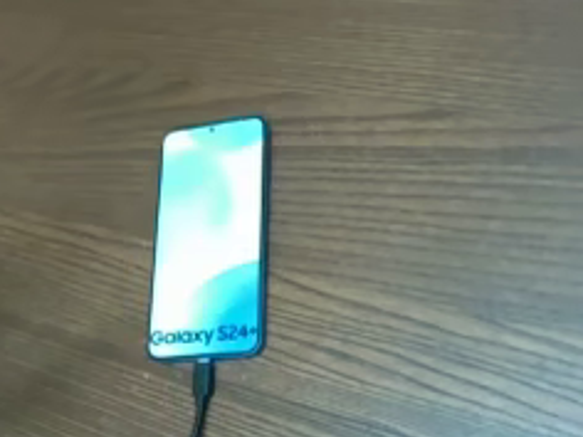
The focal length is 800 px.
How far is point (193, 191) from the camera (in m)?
0.522
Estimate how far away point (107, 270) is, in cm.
53.7
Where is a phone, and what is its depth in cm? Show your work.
Location: (211, 216)
Endpoints: (205, 360), (212, 125)
Apparent span = √((212 - 205)² + (360 - 125)²) = 235 px
Actual span ≈ 15.7 cm
Distance from the camera = focal length × actual span / apparent span = 800 × 15.7 / 235 = 53.4 cm
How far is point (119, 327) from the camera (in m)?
0.517
